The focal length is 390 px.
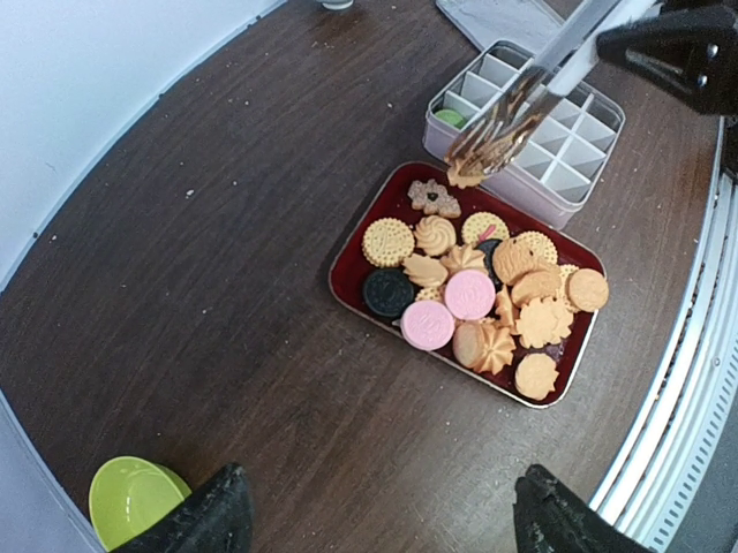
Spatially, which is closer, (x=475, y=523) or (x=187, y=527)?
(x=187, y=527)

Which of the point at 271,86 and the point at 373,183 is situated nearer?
the point at 373,183

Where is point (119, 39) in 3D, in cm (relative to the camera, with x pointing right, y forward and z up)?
(-33.0, 34.7, 31.7)

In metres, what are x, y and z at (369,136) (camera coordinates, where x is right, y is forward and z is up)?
(-0.010, 0.411, 0.170)

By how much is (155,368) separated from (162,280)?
0.09 meters

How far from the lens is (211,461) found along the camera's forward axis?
31.1 cm

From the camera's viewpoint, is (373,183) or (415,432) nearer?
(415,432)

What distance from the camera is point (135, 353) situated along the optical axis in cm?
34.0

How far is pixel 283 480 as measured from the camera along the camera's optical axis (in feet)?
1.01

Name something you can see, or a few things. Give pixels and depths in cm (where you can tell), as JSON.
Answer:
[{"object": "divided box", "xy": [542, 206], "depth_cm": 35.1}, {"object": "tan cookie", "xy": [464, 175]}, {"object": "red tray", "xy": [347, 259], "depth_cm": 35.7}]

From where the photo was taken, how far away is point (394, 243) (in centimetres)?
35.6

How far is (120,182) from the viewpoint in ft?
1.32

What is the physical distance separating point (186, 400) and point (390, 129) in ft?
1.17

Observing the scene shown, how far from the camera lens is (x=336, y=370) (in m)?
0.34

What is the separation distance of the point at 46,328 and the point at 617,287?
2.141 feet

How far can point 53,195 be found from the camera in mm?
395

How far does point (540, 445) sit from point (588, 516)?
289mm

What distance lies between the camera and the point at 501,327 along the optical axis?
1.064 ft
